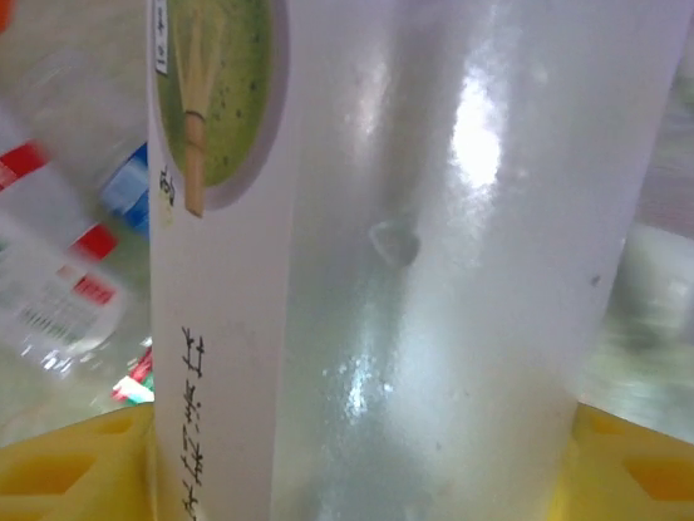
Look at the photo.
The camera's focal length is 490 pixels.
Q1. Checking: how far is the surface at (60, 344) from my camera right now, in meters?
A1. ~0.235 m

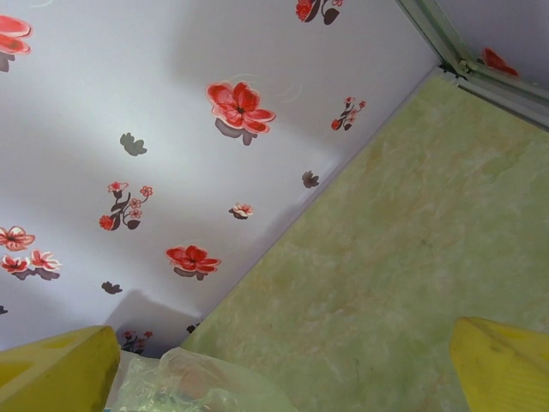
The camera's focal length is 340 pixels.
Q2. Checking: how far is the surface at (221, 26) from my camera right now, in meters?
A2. ~0.457 m

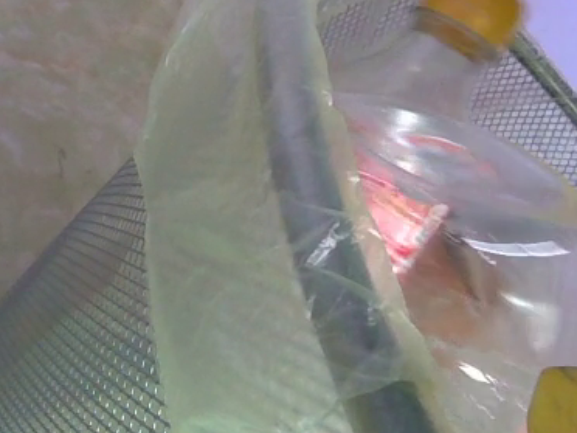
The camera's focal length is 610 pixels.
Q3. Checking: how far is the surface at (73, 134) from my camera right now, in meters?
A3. ~0.436 m

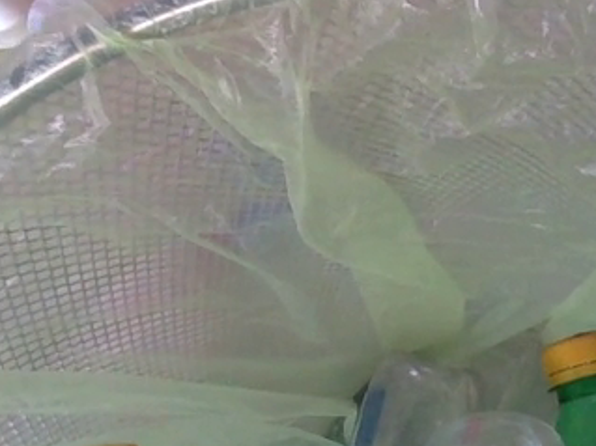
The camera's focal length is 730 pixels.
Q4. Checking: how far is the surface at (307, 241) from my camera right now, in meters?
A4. ~0.181 m

